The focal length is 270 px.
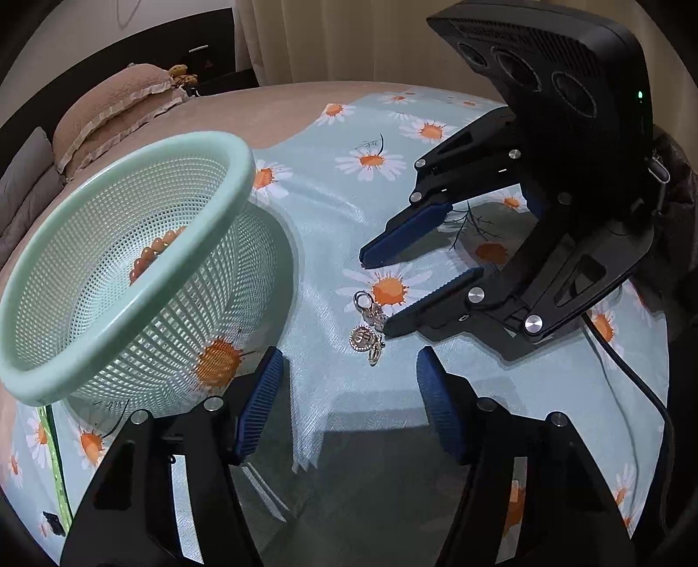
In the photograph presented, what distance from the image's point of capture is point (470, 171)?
0.125 m

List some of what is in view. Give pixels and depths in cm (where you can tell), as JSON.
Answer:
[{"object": "mint mesh basket", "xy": [130, 217]}, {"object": "cable", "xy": [645, 390]}, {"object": "orange bead bracelet", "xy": [155, 253]}, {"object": "green strip", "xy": [54, 457]}, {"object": "daisy-print cloth", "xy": [331, 217], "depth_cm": 18.5}]

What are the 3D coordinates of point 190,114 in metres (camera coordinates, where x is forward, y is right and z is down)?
(0.549, -0.444, -0.476)

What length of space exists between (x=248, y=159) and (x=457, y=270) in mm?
130

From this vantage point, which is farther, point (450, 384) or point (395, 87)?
point (395, 87)

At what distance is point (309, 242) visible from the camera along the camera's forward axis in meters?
0.173

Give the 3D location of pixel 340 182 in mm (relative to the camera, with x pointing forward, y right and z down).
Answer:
(205, -7, -82)

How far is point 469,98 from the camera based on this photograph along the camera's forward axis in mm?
446

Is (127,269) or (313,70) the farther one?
(313,70)

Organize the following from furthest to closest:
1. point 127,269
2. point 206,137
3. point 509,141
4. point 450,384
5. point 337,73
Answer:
point 337,73 → point 127,269 → point 206,137 → point 509,141 → point 450,384

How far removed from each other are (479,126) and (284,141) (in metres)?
0.230

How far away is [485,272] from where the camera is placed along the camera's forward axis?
10.5 cm

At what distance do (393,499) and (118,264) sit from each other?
25.9 centimetres

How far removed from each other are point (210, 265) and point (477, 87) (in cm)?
114.8

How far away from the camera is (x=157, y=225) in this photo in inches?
7.55

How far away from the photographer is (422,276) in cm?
15.3

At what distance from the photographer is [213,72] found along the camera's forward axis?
1.133 m

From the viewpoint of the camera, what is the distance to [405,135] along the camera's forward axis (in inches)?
10.19
